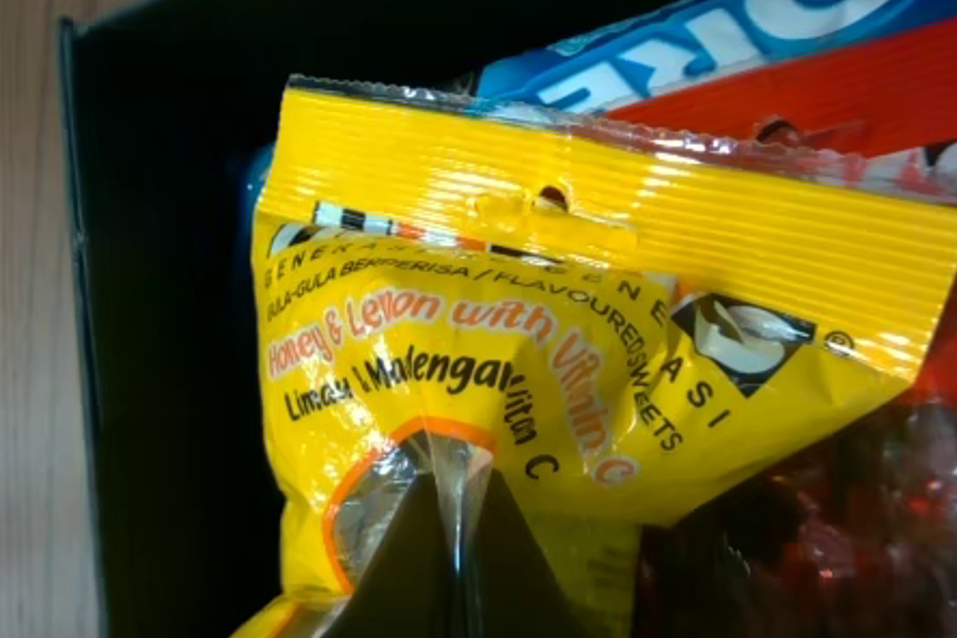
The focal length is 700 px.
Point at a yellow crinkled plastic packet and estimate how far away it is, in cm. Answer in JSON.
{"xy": [593, 307], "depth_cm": 9.4}
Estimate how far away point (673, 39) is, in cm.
13.6
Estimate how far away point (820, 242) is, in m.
0.09
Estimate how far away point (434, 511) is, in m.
0.08
